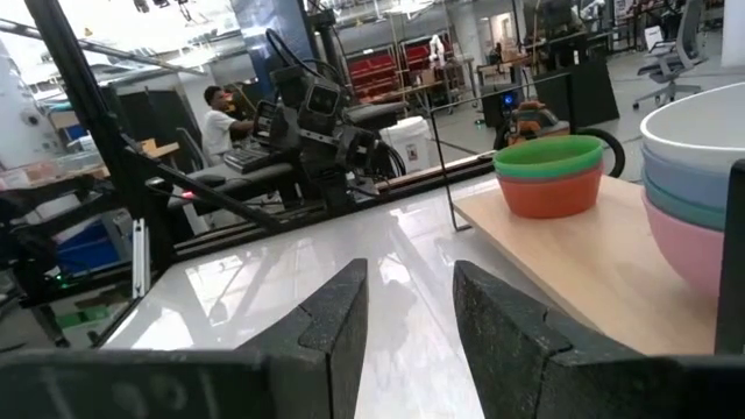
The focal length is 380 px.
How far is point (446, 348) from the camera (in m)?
0.337
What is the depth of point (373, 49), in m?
4.459
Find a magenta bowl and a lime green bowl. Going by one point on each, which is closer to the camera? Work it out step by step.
Magenta bowl: pixel (689, 243), depth ~ 22.0 cm
Lime green bowl: pixel (560, 162), depth ~ 38.8 cm
Compare the depths: 22.0 < 38.8
Closer to the camera: magenta bowl
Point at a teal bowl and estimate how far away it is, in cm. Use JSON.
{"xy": [702, 215], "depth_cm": 20.6}
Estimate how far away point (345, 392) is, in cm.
7.4
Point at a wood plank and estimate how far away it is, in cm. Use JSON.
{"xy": [588, 256], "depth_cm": 32.4}
